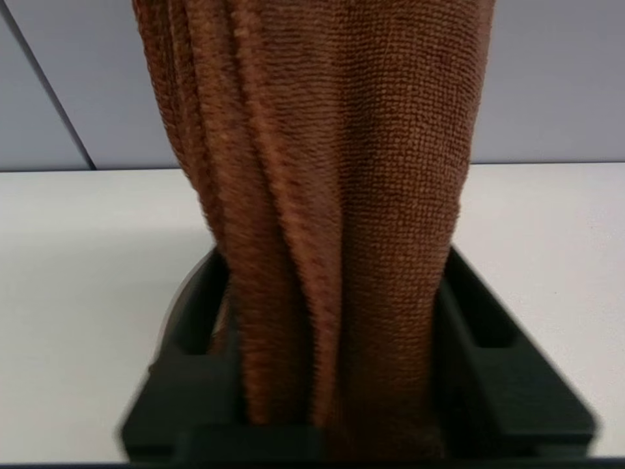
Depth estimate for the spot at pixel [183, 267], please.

250mm

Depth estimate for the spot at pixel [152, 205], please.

265mm

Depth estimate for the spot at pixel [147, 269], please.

247mm

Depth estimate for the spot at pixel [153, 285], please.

243mm

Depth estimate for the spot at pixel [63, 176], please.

262mm

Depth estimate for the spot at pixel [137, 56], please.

190mm

